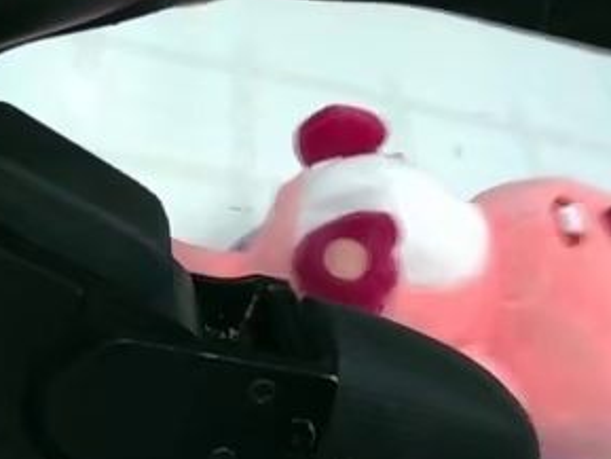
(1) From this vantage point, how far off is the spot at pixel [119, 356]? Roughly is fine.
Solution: 4 inches
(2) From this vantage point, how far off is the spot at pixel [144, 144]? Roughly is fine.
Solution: 16 inches
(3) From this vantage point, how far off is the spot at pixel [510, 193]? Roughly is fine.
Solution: 12 inches
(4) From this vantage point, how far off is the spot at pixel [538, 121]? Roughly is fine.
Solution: 21 inches
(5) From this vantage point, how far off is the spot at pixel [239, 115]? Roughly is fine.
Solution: 17 inches
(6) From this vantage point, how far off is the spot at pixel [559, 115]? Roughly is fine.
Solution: 21 inches
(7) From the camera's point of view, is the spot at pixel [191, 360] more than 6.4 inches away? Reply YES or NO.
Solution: NO
